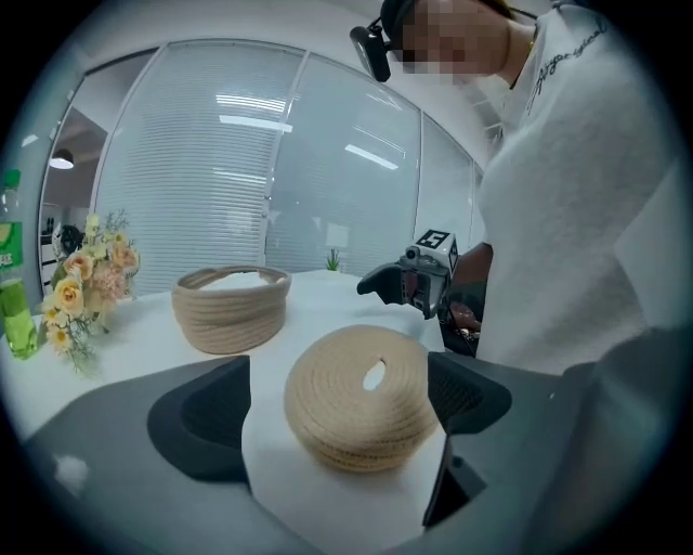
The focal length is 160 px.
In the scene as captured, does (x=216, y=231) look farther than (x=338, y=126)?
No

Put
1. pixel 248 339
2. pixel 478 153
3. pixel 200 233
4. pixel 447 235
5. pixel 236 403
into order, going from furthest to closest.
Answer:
pixel 478 153 → pixel 200 233 → pixel 447 235 → pixel 248 339 → pixel 236 403

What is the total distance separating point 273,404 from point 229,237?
33.38 inches

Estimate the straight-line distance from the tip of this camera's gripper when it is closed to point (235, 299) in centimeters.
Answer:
14.9

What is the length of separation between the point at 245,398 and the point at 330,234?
931 millimetres

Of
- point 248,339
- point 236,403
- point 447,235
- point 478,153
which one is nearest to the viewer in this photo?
point 236,403

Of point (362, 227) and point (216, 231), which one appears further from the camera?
point (362, 227)

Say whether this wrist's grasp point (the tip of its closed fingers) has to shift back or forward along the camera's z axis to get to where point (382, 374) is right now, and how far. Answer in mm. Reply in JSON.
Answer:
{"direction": "forward", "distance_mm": 67}

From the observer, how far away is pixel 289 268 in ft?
2.89

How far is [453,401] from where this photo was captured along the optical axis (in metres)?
0.07

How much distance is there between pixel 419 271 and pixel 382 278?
73mm

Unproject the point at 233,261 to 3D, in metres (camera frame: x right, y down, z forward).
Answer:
(-0.582, -0.080, 0.741)

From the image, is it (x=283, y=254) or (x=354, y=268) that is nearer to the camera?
(x=283, y=254)

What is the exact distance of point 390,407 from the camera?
12.5 cm

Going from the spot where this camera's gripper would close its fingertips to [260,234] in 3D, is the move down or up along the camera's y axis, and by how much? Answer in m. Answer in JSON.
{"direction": "up", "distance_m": 0.274}

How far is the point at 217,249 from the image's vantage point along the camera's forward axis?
0.69 meters

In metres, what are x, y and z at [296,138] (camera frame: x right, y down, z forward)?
(-0.283, -0.781, 0.731)

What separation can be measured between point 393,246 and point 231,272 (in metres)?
1.10

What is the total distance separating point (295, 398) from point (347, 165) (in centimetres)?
111.7

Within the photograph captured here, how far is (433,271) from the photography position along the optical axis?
0.27 meters

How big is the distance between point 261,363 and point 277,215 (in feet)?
2.61

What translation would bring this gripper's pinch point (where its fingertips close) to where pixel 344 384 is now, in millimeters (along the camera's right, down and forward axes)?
(-10, 55, 38)

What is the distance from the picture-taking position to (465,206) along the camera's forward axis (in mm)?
1599

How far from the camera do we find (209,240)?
26.27 inches

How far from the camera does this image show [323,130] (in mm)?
781

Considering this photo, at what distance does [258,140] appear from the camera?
653mm

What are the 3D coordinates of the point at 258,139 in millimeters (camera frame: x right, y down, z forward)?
(-470, -734, 651)
